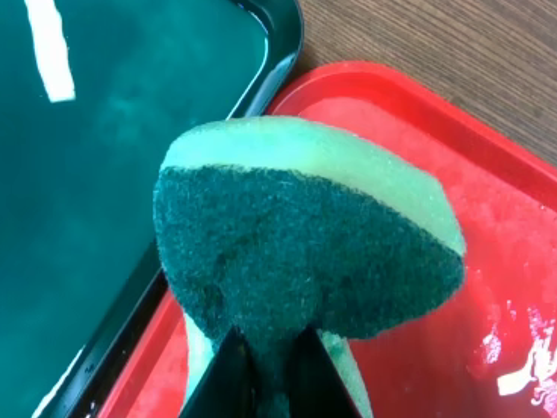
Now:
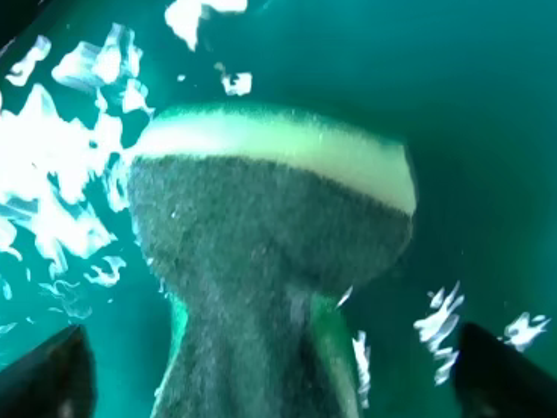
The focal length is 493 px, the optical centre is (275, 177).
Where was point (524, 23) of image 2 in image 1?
[18, 45]
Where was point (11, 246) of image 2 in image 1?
out of view
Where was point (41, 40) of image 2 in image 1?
out of view
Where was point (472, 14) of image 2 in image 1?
out of view
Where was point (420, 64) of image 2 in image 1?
out of view
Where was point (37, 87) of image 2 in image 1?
out of view
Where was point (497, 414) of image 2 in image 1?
on the gripper
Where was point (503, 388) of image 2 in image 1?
on the gripper
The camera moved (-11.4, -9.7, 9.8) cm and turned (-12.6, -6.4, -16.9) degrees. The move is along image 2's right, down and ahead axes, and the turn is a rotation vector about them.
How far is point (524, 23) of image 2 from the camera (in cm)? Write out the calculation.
Match in image 1: (18, 45)
Lens distortion: small
With the camera's turn undone = (18, 45) rotated by (12.6, 6.4, 16.9) degrees = (129, -137)
Disparity in x = 129 - 524 = -395 px
Pixels from centre = 129 - 275 = -146 px
Depth = (focal length * move right - pixels from centre * move ahead) / disparity = (493 * (-11.4) - (-146) * 9.8) / (-395) = (-5620.2 - (-1430.8)) / (-395) = -4189.4 / (-395) = 10.6 cm
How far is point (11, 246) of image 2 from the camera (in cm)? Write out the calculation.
Match in image 1: out of view, so can't triangulate
Estimated depth ~ 12.3 cm
